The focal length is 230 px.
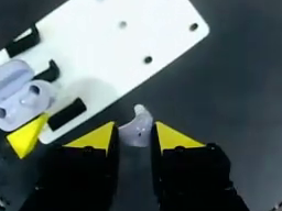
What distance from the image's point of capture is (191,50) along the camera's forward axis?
1.047ft

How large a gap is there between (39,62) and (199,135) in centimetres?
25.6

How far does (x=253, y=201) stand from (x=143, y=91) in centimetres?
27.2

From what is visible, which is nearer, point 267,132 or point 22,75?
point 22,75

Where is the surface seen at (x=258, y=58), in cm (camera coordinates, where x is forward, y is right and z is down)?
(32.2, 18.0, -6.3)

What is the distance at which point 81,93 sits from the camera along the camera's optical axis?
1.049 feet

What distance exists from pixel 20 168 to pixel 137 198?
18.6 cm

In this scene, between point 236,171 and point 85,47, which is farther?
point 236,171

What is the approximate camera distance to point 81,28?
1.014 feet

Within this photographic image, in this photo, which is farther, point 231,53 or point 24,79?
point 231,53

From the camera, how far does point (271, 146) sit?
1.110 ft

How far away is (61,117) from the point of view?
29.6cm

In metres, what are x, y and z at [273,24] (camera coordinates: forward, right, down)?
(0.316, 0.215, -0.118)

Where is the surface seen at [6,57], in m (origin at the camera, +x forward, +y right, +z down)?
(0.312, -0.208, -0.061)

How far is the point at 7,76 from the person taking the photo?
135 mm

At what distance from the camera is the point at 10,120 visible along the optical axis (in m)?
0.15

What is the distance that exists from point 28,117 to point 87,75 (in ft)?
0.56

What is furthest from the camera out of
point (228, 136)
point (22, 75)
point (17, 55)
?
point (228, 136)

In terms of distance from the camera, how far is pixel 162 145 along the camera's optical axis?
3.90 inches

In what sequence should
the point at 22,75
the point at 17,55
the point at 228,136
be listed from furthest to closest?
the point at 228,136, the point at 17,55, the point at 22,75

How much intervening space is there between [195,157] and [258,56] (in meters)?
0.29

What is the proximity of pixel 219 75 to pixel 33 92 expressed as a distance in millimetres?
258

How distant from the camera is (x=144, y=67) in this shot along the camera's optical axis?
1.039ft
